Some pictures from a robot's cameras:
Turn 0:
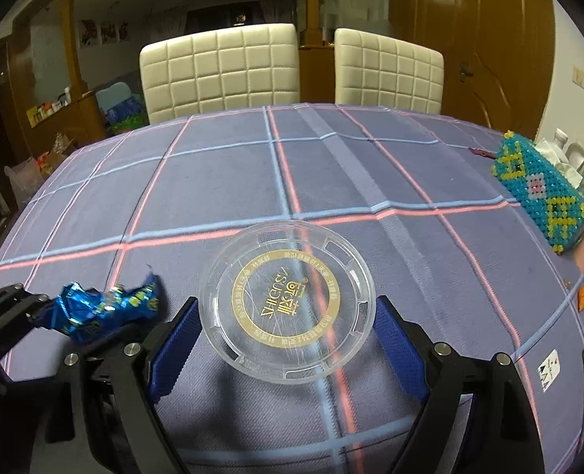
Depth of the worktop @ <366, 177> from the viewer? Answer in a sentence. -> The camera is 25 centimetres from the worktop @ <366, 177>.
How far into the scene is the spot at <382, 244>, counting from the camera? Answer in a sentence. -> The spot at <382, 244> sits about 18 centimetres away.
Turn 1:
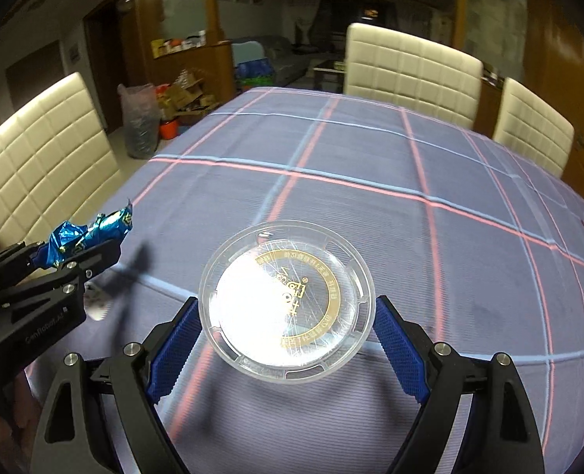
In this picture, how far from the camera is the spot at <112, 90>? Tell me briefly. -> Approximately 206 centimetres.
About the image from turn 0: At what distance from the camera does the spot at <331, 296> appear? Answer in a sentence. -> I'd say 12 centimetres.
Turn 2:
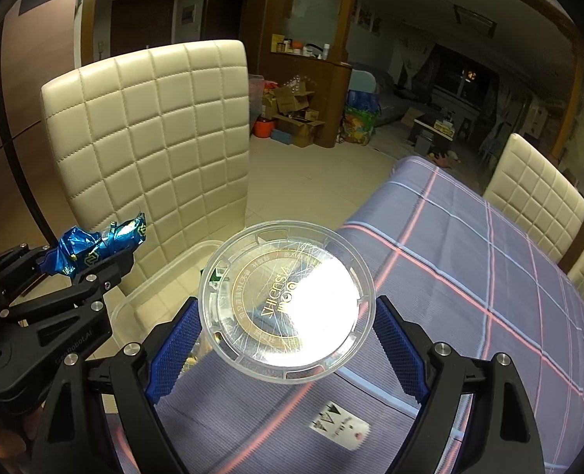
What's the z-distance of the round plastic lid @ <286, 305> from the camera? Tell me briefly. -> Looks like 12 centimetres.
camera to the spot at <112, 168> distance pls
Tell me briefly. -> Somewhere near 28 centimetres.
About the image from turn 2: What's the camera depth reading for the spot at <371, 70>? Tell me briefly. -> Estimated at 355 centimetres.
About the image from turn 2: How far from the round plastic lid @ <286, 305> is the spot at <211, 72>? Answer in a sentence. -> It's about 42 centimetres.
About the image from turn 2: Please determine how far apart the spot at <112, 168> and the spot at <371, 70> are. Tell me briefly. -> Close to 480 centimetres.
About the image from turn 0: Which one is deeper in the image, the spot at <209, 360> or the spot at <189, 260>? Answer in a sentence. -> The spot at <189, 260> is more distant.
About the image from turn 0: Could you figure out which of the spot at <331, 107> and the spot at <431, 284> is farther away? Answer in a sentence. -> The spot at <331, 107> is the farther one.
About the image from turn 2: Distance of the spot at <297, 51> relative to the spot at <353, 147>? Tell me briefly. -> approx 119 centimetres
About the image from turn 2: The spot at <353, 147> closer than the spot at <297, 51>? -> No
